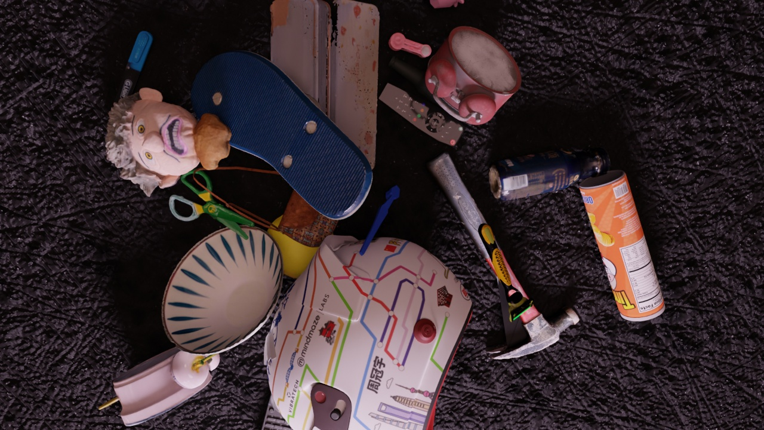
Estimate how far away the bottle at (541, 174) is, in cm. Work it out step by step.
Opposite edges: (489, 183), (609, 159)
True size across the view: about 16.9 cm
Apparent size = sqrt((609 - 489)^2 + (183 - 159)^2) = 122 px
Focal length: about 550 px
Depth = focal length * true size / apparent size = 550 * 16.9 / 122 = 76.2 cm
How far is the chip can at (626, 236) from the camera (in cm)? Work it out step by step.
Opposite edges: (601, 175), (646, 320)
True size across the view: about 21.7 cm
Apparent size = sqrt((646 - 601)^2 + (320 - 175)^2) = 152 px
Depth = focal length * true size / apparent size = 550 * 21.7 / 152 = 78.5 cm
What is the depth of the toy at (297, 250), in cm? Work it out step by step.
Opposite edges: (267, 230), (333, 230)
True size across the view: about 9.0 cm
Apparent size = 333 - 267 = 66 px
Depth = focal length * true size / apparent size = 550 * 9.0 / 66 = 75.0 cm
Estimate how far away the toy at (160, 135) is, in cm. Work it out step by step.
Opposite edges: (105, 136), (231, 136)
True size across the view: about 15.2 cm
Apparent size = 231 - 105 = 126 px
Depth = focal length * true size / apparent size = 550 * 15.2 / 126 = 66.3 cm
